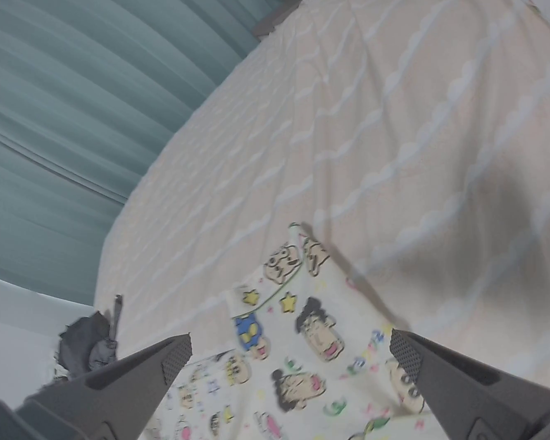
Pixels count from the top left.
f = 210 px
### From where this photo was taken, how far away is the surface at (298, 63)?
0.370 metres

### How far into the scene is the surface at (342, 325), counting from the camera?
0.172 metres

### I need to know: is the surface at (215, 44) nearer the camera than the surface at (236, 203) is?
No

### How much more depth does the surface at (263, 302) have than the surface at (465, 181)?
0.096 metres

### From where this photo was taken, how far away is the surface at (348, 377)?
0.149 metres

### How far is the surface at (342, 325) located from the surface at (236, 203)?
0.280 metres

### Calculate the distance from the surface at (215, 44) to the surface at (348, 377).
1.455 metres

